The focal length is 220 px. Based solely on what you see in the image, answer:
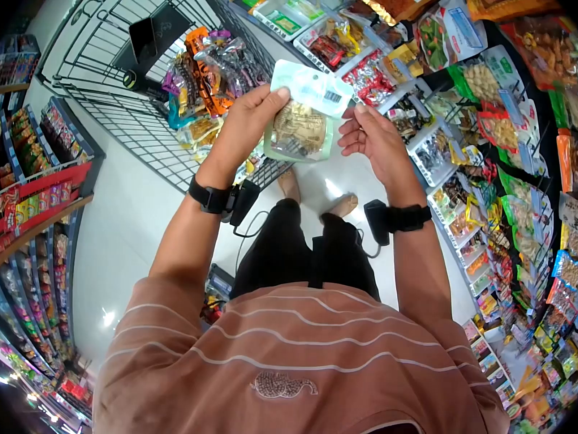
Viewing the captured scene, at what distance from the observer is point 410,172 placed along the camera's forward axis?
0.922ft

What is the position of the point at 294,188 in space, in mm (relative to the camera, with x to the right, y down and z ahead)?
(31, -148, 1154)

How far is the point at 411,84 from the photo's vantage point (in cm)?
77.3

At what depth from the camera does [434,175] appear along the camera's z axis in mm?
978

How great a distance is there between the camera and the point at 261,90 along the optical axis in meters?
0.27

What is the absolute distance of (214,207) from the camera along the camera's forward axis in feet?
0.99

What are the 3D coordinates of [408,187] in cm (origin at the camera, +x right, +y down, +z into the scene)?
(17.0, -4.2, 28.3)

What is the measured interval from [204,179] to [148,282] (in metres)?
0.15

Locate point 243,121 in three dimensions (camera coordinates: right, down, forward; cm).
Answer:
(-5.8, -12.1, 26.1)

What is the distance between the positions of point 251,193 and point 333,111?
0.544ft

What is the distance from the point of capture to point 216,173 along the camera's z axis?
27.4 cm

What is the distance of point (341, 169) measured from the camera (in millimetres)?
1202

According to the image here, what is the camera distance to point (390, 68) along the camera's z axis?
591mm

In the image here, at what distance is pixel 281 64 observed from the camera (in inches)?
9.64
